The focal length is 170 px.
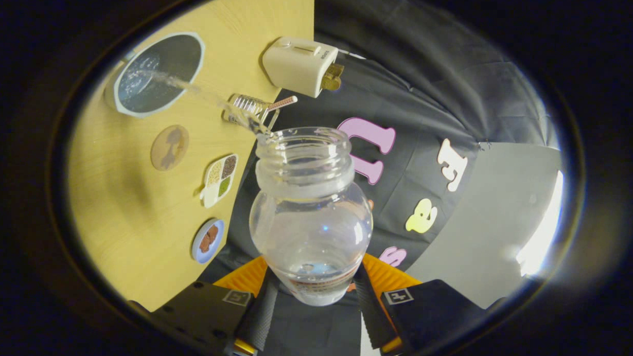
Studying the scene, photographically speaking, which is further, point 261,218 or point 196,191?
point 196,191

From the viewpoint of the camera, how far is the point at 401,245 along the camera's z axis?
928 mm

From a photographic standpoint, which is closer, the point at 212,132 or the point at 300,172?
the point at 300,172

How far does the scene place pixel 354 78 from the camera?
2.434ft

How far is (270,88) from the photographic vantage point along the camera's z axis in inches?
17.99

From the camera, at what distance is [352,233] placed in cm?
7.4

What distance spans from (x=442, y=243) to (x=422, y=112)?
1.108m

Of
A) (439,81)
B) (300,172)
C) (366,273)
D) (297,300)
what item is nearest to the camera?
(300,172)

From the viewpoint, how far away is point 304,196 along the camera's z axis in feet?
0.223

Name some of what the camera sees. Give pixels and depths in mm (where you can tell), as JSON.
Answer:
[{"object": "cup", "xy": [156, 73]}, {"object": "white toaster", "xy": [301, 65], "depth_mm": 290}, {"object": "round brown coaster", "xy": [169, 146]}, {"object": "clear plastic bottle", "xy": [310, 219]}, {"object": "small blue plate", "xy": [209, 240], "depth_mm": 451}, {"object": "brown-tipped stick", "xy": [283, 103], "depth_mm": 285}]

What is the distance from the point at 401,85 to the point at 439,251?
141.6cm

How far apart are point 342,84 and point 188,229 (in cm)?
94.9

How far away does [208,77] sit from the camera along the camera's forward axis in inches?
7.63

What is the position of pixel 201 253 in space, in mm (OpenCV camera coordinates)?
(-386, 281, 406)

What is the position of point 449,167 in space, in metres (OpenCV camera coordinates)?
(0.895, -0.095, 0.883)

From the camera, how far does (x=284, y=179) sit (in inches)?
2.65

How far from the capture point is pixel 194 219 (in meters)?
0.357

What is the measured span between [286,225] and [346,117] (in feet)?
2.638
